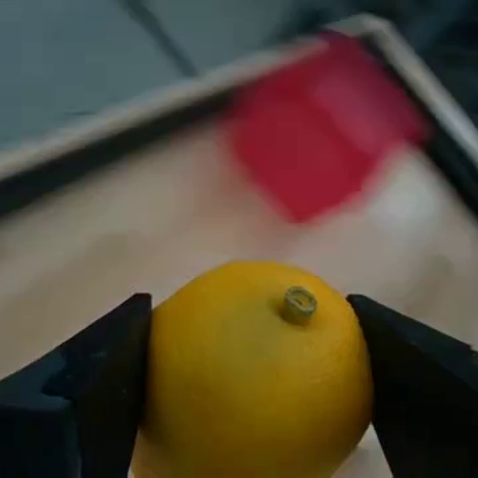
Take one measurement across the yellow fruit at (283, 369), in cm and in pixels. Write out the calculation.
Actual size ≈ 4.5 cm
Edges: (149, 369), (369, 369)
Size in the image = 369 - 149 = 220 px
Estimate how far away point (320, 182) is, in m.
0.336
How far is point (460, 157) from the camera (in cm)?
55.9
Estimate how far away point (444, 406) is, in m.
0.068
